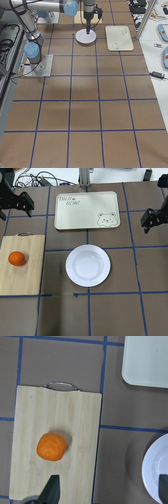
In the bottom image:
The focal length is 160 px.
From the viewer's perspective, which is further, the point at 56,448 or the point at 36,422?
the point at 36,422

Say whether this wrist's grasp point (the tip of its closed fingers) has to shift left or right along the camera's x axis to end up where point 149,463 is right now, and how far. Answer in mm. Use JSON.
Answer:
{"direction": "right", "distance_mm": 162}

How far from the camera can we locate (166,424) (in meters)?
0.466

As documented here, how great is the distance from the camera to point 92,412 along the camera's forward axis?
46.4cm

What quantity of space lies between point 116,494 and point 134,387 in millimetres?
324

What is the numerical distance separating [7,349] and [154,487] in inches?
22.72

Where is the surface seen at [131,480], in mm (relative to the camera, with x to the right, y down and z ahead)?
(144, 182, 481)

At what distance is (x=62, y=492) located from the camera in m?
0.484

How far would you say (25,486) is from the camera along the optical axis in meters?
0.491

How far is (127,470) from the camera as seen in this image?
480mm

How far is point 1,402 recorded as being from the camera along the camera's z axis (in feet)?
1.611

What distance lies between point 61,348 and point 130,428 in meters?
0.309

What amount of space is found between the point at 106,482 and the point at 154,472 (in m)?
0.145

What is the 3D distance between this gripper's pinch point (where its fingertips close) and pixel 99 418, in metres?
0.313

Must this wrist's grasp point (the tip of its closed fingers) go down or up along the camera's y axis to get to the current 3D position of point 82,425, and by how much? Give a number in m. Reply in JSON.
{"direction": "up", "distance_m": 0.042}

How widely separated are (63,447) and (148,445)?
0.823ft

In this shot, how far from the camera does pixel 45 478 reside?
48.5 centimetres

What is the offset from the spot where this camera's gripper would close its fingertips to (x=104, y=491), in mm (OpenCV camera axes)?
(40, 158, 329)

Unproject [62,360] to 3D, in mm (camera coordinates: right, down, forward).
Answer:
(-61, -170, 474)

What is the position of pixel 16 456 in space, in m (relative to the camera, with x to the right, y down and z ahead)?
(-0.197, 0.106, 0.488)

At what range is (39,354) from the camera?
0.477 metres

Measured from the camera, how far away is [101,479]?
48.7 cm

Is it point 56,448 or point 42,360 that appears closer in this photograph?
point 56,448

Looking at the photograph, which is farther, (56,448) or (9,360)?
(9,360)

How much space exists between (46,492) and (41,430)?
37.0 centimetres
